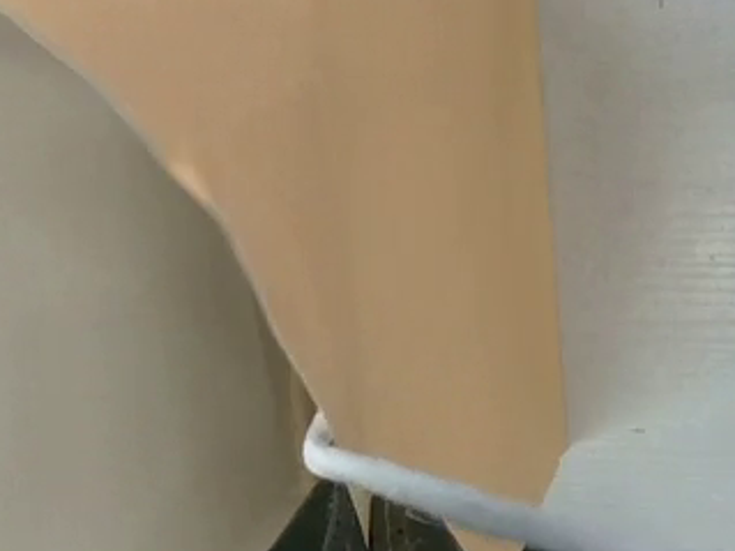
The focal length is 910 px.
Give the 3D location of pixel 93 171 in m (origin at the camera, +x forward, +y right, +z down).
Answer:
(0.185, -0.055, -0.021)

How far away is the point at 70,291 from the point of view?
18.5 cm

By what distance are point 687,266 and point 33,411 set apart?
24.4cm

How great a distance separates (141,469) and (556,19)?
22.4 cm

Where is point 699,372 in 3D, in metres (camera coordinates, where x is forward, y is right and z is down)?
(0.347, 0.128, 0.038)

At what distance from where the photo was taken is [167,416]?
196mm

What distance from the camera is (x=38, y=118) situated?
179 millimetres

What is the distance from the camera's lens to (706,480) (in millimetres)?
360

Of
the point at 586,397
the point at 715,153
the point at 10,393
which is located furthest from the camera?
the point at 586,397

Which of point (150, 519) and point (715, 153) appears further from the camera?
point (715, 153)

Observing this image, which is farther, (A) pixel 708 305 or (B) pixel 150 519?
(A) pixel 708 305

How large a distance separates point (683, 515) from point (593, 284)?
0.346ft

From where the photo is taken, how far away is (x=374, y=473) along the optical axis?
0.423ft

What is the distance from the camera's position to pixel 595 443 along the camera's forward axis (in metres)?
0.375

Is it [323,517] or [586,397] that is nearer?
[323,517]

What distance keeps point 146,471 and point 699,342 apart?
23.1cm

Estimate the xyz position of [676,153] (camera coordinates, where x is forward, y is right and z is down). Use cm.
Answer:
(32.6, 11.1, -4.4)

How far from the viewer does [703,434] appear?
0.355m

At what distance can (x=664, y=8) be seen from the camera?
31.3 centimetres

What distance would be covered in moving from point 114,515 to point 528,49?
0.719ft

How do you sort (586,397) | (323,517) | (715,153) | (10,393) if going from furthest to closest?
(586,397) > (715,153) > (10,393) > (323,517)

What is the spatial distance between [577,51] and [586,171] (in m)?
0.044

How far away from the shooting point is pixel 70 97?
18.0cm
